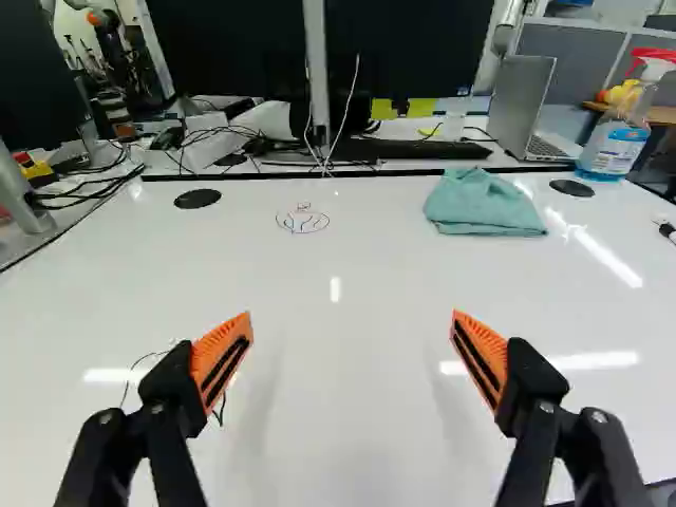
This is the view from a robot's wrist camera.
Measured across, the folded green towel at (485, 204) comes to 20 cm.
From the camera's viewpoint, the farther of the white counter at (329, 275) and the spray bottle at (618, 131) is the spray bottle.
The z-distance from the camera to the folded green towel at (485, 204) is 44 cm.
